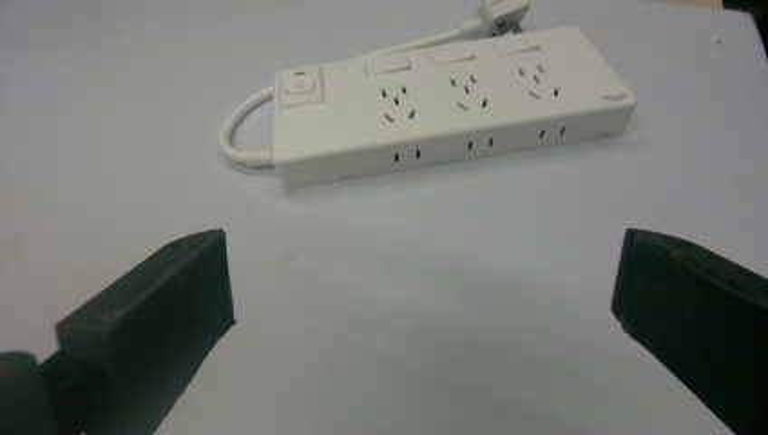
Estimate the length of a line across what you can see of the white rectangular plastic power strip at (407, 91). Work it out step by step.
Real size ≈ 24.9 cm
Endpoints: (225, 122), (602, 59)
Size in the image = √((602 - 225)² + (122 - 59)²) = 382 px
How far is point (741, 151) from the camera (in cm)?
22.7
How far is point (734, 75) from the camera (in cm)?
26.5
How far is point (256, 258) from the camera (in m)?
0.210
